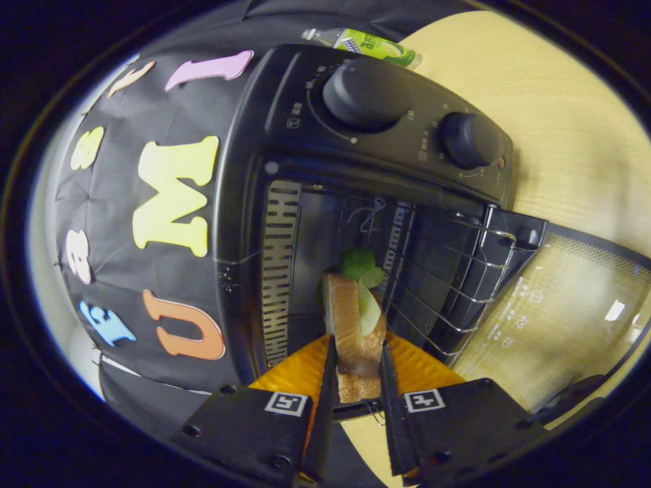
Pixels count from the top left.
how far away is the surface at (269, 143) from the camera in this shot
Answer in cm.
I'd say 7.4 cm.
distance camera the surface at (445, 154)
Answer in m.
It's roughly 0.095 m from the lens.
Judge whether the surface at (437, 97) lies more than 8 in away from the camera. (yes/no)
no
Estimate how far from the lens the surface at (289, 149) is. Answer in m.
The depth is 0.077 m.
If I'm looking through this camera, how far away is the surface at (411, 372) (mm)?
It's roughly 82 mm from the lens.
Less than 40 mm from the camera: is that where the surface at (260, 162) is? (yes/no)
no
